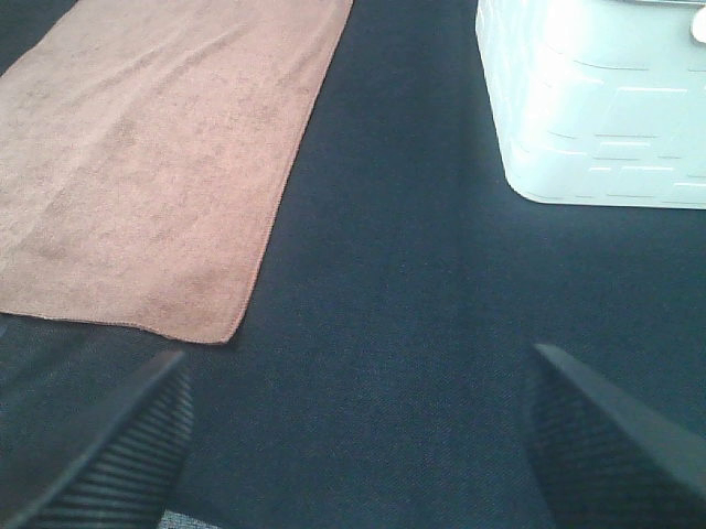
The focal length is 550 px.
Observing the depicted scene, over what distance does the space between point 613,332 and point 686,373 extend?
52mm

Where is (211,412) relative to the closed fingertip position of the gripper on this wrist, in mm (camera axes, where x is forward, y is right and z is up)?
(239, -92, -77)

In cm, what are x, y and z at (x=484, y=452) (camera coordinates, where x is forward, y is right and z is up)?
(34.7, 8.2, -13.0)

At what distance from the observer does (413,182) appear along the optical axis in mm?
495

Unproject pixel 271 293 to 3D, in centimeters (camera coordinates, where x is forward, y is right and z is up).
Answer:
(41.7, -6.2, -3.7)

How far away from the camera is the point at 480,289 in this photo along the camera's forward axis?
0.42 m

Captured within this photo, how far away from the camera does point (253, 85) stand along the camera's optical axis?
575 millimetres

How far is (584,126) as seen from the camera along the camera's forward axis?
39.2cm

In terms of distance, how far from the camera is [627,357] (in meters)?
0.39

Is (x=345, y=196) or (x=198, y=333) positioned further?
(x=345, y=196)

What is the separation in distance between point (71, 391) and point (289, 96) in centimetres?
34.2

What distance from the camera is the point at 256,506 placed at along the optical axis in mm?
325

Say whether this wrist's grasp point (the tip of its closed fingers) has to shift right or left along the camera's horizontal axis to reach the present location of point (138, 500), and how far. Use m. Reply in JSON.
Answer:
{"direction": "left", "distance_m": 0.036}

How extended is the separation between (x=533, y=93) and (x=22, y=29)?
567 millimetres

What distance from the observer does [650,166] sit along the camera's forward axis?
42.4 cm

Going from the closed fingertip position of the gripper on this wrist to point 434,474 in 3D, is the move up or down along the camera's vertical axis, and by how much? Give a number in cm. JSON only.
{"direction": "down", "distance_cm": 10.9}

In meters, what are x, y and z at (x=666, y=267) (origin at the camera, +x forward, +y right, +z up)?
(0.442, 0.249, -0.017)

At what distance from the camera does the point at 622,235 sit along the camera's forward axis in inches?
18.21

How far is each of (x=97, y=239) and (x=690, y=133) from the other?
45.0cm

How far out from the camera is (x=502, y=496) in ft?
1.09

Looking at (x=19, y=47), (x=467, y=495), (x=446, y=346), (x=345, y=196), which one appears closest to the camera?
(x=467, y=495)

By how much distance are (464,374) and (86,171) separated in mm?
365

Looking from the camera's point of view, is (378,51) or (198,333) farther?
(378,51)

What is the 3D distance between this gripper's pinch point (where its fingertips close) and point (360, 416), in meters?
0.25

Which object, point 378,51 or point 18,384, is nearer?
point 18,384

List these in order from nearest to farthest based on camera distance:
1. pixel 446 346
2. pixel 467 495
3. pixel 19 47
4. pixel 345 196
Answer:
1. pixel 467 495
2. pixel 446 346
3. pixel 345 196
4. pixel 19 47

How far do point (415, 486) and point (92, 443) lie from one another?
0.946ft
